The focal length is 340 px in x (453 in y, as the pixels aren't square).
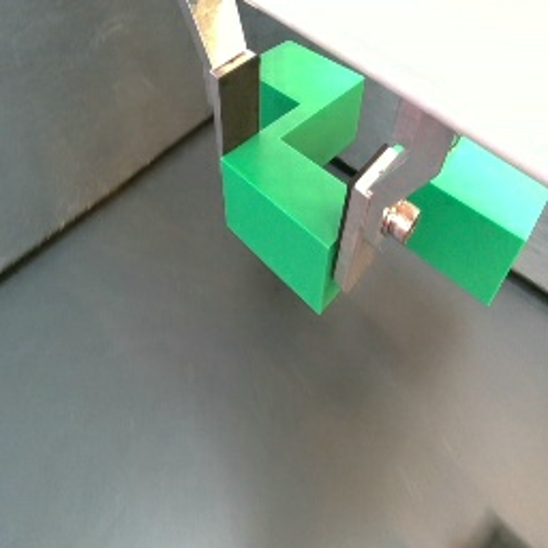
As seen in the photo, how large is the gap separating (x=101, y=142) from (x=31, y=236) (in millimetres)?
71

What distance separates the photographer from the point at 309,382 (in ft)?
0.64

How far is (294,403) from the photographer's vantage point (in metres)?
0.19

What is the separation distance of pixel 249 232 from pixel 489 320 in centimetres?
17.0

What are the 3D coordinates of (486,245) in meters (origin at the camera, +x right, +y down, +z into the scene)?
(0.096, -0.010, 0.145)

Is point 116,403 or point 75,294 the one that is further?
point 75,294

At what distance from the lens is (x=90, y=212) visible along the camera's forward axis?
25.4 cm

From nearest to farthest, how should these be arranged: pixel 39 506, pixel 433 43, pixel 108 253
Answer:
pixel 433 43, pixel 39 506, pixel 108 253

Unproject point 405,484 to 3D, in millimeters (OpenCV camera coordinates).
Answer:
(71, 80, 170)

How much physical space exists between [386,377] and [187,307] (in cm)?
12.8

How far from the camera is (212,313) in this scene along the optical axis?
215mm

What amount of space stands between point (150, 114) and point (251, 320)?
0.528ft

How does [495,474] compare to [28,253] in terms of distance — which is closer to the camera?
[495,474]

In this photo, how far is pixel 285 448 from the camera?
0.580 ft

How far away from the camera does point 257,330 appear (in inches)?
8.29

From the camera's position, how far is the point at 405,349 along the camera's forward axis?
209mm

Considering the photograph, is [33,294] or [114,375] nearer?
[114,375]

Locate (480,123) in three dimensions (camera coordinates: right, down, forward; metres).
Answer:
(0.041, -0.022, 0.064)

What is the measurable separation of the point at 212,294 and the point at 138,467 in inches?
3.49

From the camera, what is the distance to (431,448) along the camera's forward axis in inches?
7.07

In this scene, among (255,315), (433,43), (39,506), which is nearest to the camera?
(433,43)

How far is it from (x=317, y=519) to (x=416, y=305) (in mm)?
124

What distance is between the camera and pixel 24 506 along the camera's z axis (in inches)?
6.24
